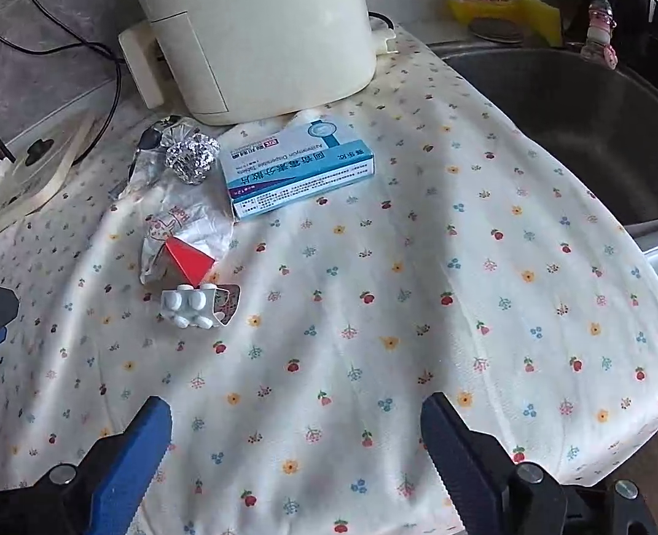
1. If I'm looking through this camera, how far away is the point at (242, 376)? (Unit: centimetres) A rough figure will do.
20 centimetres
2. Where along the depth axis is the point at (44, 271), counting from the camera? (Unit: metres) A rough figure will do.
0.29 metres
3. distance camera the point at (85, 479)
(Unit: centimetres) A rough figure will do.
6 centimetres
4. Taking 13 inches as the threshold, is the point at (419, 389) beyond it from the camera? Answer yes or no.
no
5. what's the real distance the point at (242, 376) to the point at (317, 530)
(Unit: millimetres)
93 millimetres
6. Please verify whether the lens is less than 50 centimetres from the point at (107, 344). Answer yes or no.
yes
